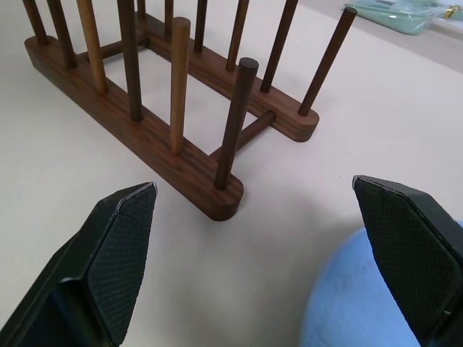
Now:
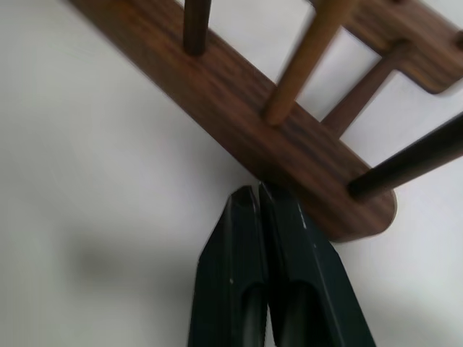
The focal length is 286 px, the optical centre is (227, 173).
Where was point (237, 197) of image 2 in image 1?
on the gripper
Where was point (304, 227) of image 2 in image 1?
on the gripper
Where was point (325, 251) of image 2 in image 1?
on the gripper
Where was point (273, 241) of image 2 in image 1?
on the gripper
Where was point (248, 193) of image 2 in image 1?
on the gripper
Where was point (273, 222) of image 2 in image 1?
on the gripper
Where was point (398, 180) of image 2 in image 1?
on the gripper
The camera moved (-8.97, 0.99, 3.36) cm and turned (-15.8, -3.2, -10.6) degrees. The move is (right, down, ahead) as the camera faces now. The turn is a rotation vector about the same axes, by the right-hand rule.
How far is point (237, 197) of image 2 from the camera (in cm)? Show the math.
Same point in image 1: it moves with the camera, so can't triangulate
Depth by eye ≈ 7.7 cm
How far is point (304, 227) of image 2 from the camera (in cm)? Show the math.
Same point in image 1: it moves with the camera, so can't triangulate
Depth by eye ≈ 6.7 cm
